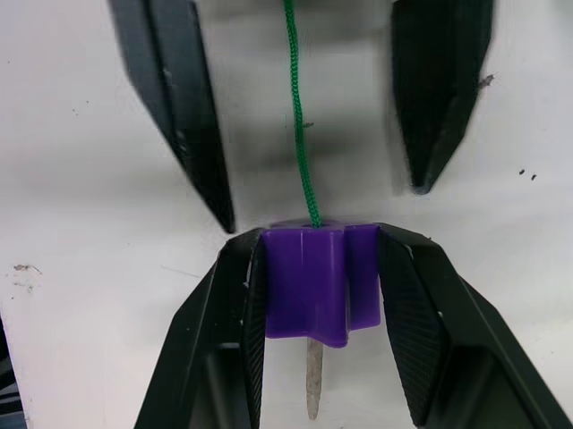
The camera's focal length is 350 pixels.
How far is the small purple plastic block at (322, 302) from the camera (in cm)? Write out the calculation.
Physical size ~ 2.9 cm
Edge pixels: (319, 229), (324, 343)
Size in the image = sqrt((324 - 319)**2 + (343 - 229)**2) = 114 px
Distance = focal length * physical size / size in the image = 350 * 2.9 / 114 = 8.9 cm
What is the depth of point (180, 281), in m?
0.107
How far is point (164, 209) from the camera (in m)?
0.106
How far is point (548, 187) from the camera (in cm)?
11.7
